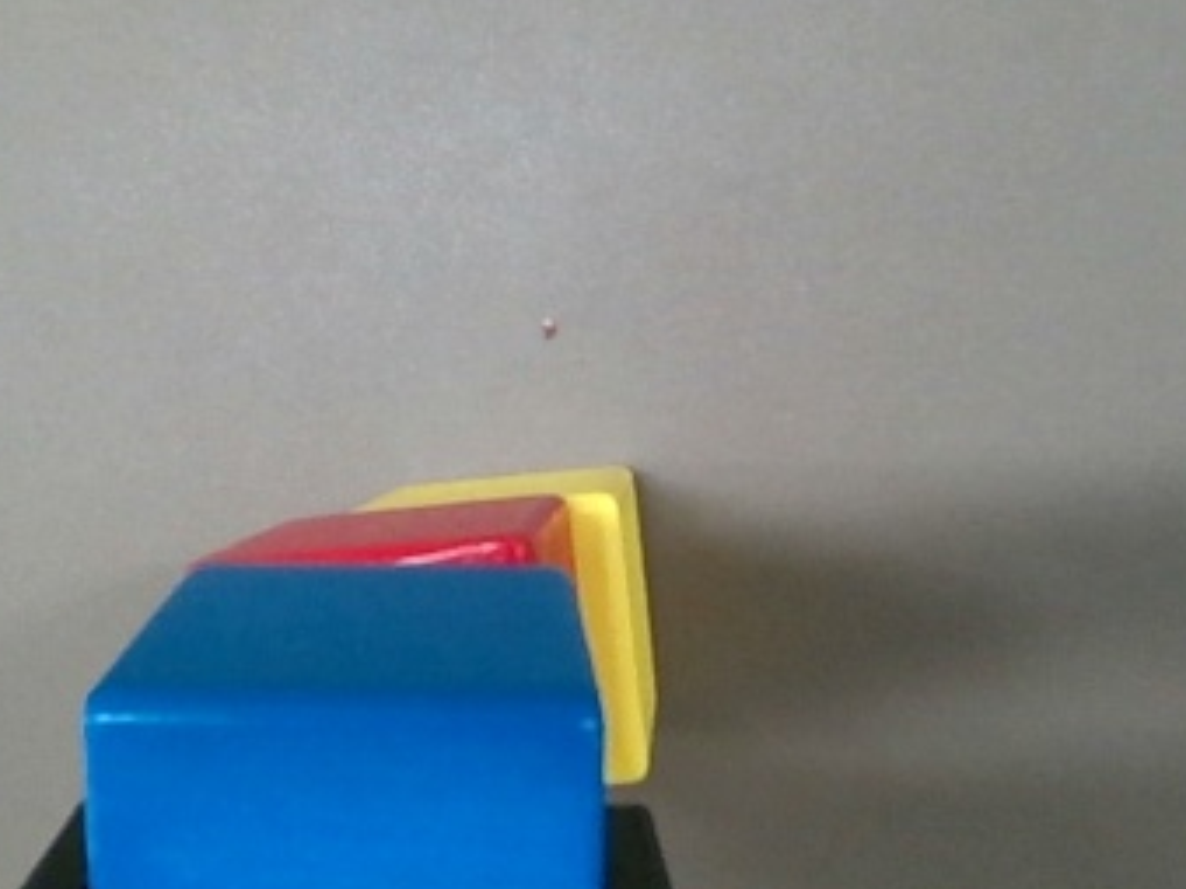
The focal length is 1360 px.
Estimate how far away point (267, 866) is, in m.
0.133
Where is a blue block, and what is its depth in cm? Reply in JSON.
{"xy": [348, 803], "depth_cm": 13.3}
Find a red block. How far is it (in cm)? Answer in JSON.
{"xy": [495, 530], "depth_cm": 20.1}
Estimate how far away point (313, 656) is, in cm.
14.6
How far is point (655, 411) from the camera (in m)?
0.270
